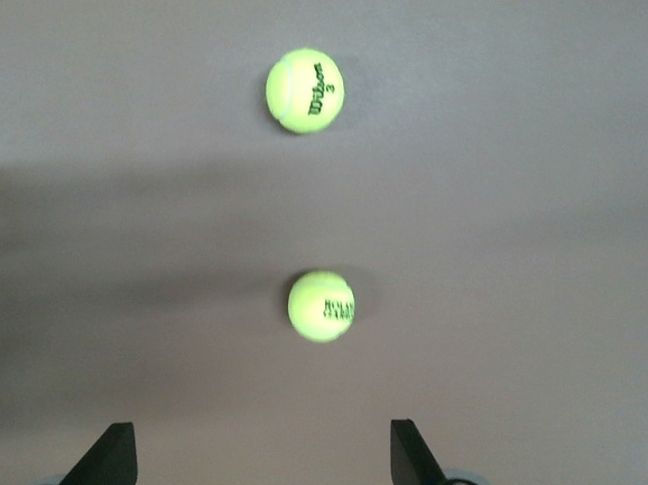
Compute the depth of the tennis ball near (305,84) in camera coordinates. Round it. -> 35 cm
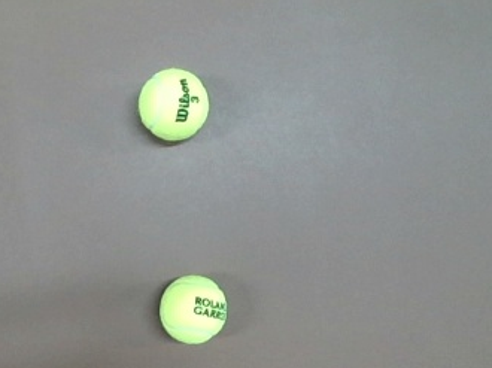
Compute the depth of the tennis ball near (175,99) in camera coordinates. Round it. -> 54 cm
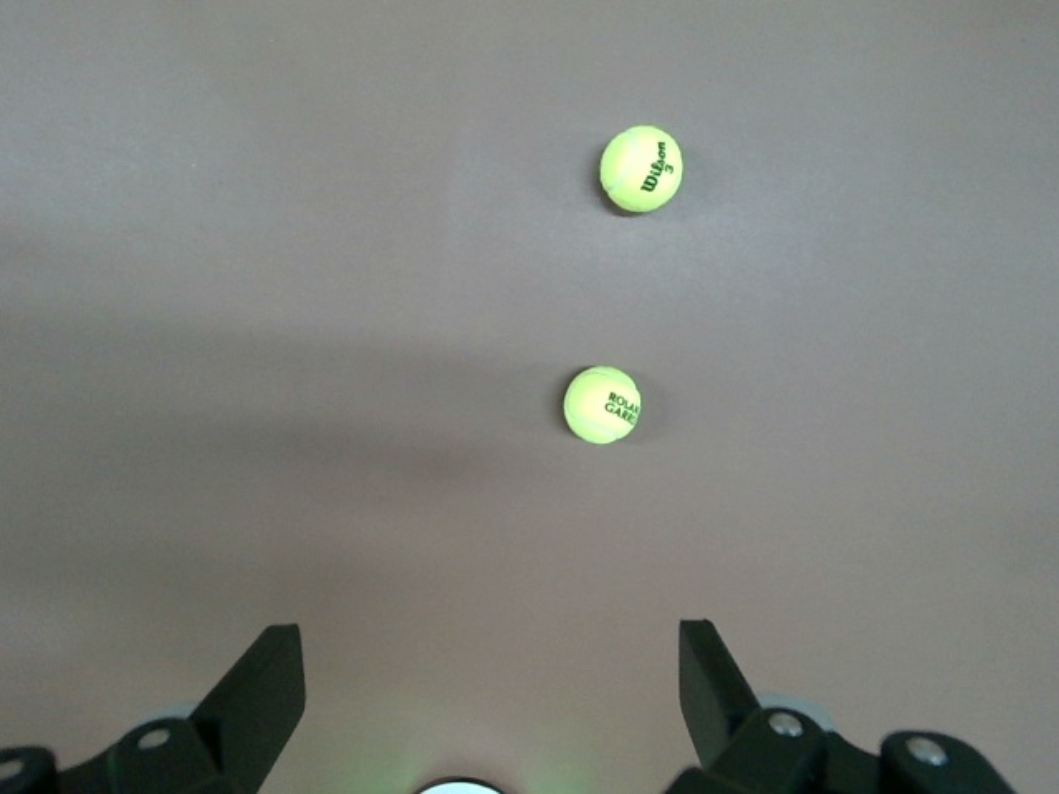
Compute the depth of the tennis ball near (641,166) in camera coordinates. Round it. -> 51 cm
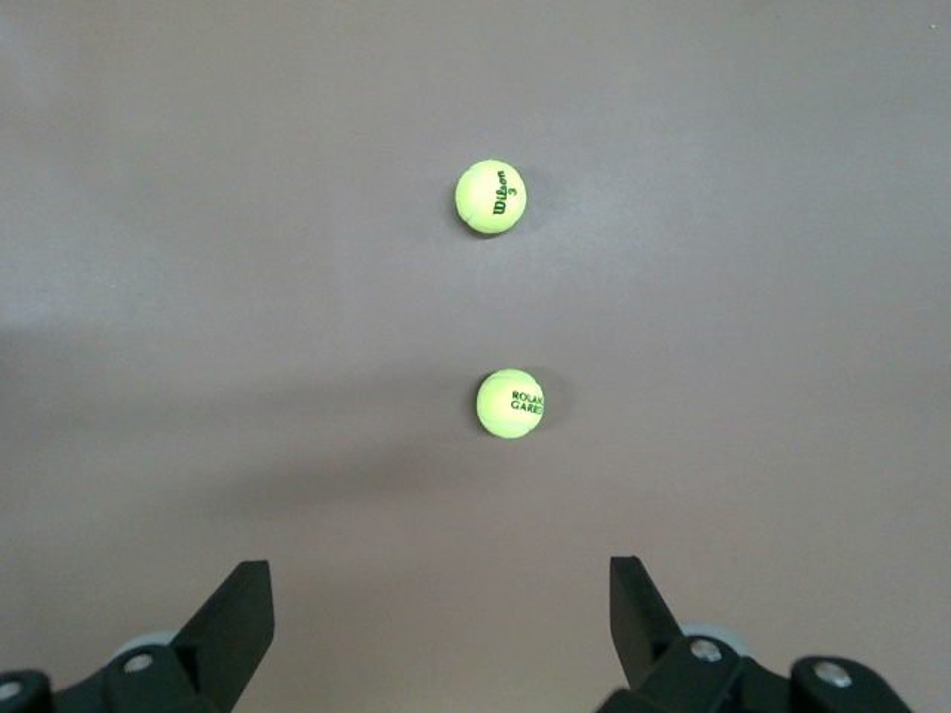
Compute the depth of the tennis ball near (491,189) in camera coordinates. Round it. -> 53 cm
